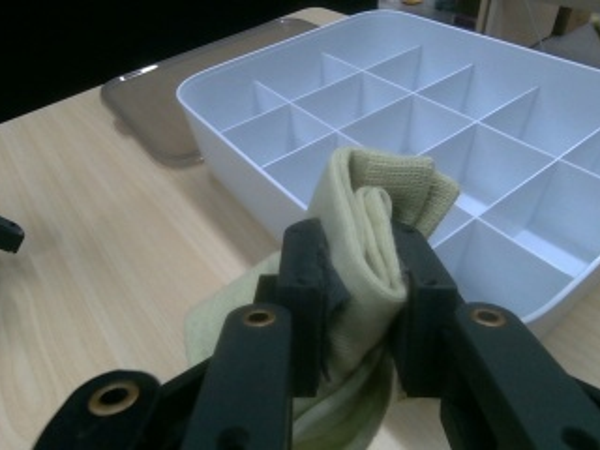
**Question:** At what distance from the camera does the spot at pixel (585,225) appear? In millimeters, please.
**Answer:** 251 millimetres

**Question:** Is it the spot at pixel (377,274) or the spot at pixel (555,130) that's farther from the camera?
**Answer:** The spot at pixel (555,130)

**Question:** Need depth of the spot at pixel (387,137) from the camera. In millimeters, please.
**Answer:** 332 millimetres

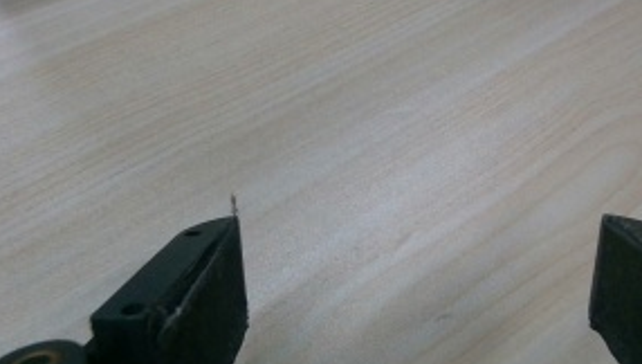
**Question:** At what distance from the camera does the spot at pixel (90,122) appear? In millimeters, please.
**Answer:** 149 millimetres

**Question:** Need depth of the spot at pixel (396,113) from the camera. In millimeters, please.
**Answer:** 152 millimetres

